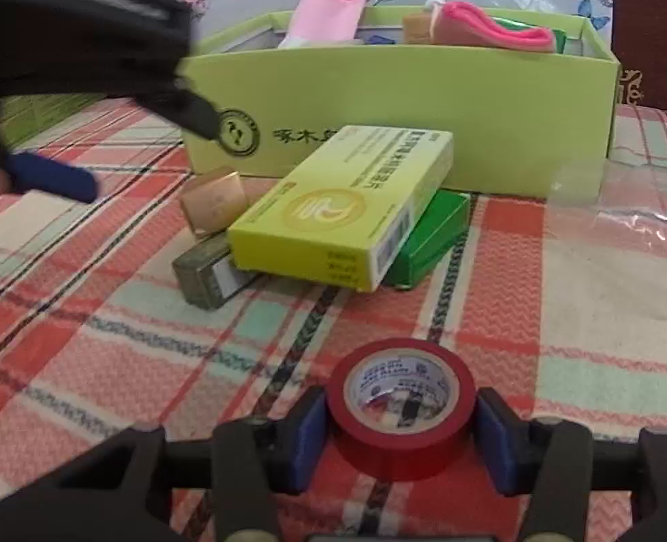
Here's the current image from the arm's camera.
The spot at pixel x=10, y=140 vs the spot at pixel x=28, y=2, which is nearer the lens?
spot at pixel x=28, y=2

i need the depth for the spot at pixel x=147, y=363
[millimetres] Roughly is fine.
205

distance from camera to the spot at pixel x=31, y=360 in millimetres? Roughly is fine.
213

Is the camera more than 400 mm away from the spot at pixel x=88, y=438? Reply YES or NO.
NO

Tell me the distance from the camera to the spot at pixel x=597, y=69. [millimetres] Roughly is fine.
224

